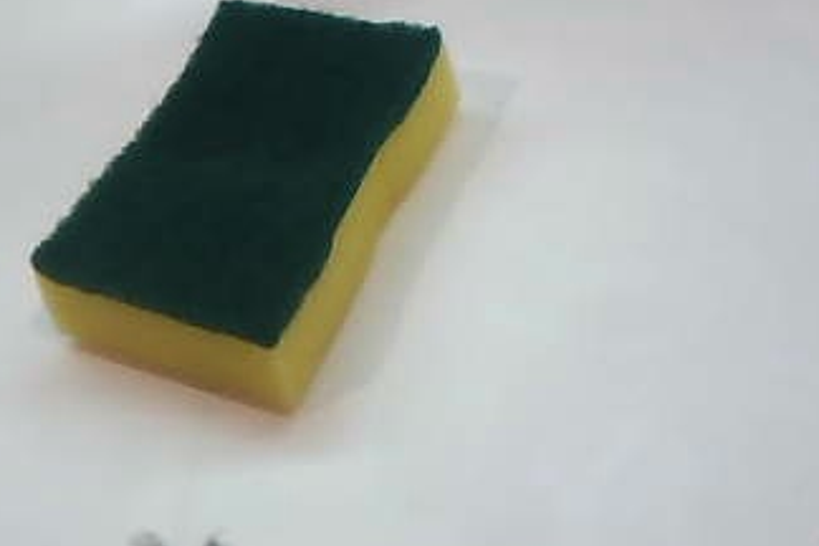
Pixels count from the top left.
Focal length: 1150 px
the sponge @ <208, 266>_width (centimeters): 6.8
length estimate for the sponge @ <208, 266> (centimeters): 10.6
